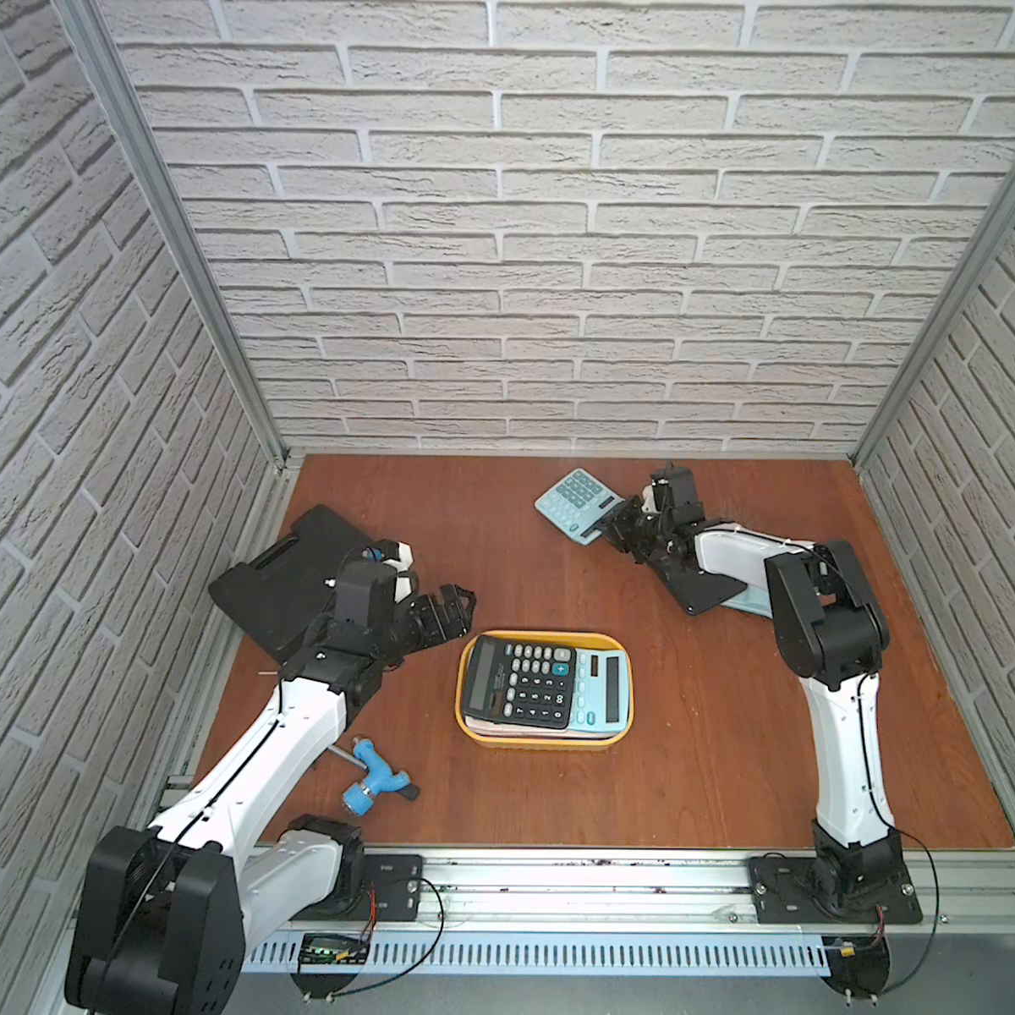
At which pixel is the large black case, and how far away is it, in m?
(272, 594), 0.965 m
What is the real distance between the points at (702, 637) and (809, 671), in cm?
37.4
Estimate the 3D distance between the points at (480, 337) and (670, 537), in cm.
48.9
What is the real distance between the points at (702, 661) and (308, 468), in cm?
82.7
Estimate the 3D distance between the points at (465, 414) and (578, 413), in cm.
22.2
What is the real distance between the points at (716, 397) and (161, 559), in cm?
97.4
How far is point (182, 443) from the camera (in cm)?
94.2
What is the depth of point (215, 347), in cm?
103.8
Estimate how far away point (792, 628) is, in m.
0.619
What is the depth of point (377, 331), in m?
1.058
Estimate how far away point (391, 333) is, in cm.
106.5
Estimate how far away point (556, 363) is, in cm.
110.8
